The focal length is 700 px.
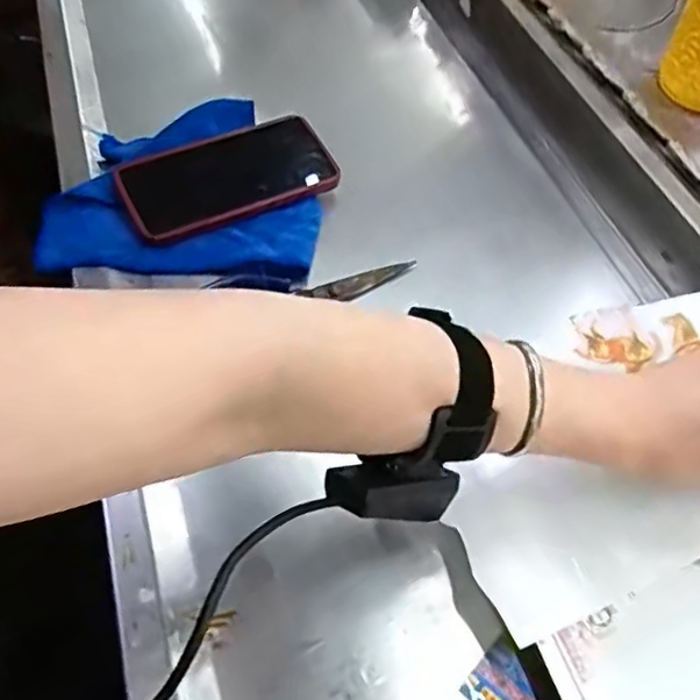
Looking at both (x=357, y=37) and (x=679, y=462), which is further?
(x=357, y=37)

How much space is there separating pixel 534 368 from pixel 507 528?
10.2cm

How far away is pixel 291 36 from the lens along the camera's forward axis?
105.2 cm

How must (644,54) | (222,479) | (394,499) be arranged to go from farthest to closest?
(644,54), (222,479), (394,499)

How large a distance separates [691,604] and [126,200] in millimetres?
475

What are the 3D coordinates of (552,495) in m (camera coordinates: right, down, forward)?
(0.120, 0.086, 0.411)

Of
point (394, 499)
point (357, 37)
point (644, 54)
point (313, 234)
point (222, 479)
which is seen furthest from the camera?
point (357, 37)

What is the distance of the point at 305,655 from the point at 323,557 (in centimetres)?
6.8

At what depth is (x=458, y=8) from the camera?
0.842 meters

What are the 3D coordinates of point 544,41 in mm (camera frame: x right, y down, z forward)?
(184, -292, 660)

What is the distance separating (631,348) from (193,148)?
0.372 meters

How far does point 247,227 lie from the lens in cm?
54.3

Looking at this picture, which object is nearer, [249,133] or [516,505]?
[516,505]

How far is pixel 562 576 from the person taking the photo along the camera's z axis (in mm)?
384

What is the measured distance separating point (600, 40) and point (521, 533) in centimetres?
61.1

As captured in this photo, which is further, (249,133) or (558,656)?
(249,133)

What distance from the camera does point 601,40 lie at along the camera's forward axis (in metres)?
0.772

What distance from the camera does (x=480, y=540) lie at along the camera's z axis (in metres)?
0.392

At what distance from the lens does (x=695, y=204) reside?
0.574 metres

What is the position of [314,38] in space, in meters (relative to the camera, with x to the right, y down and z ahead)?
(-0.053, -0.468, 1.050)

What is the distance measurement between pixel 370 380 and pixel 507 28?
561 millimetres

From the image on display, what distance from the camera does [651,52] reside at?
2.421ft

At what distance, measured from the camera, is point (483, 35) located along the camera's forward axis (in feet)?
2.586
